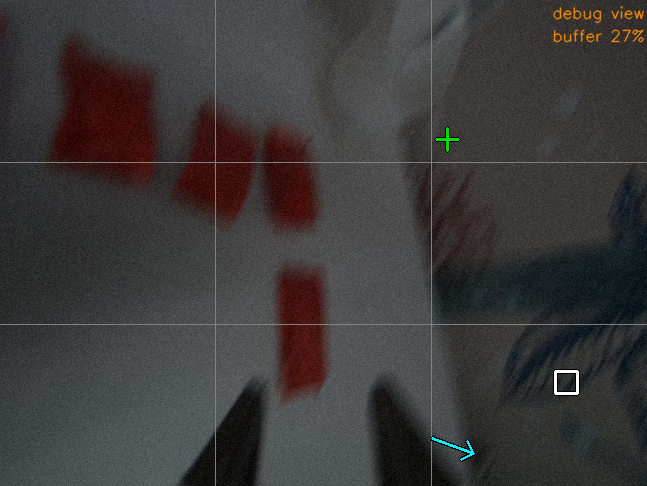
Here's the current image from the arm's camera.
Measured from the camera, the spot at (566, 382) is 41.6 centimetres away.
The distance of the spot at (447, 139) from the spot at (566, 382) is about 42.5 centimetres.
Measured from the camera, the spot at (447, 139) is 54.1 centimetres away.
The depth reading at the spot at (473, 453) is 49.6 centimetres.
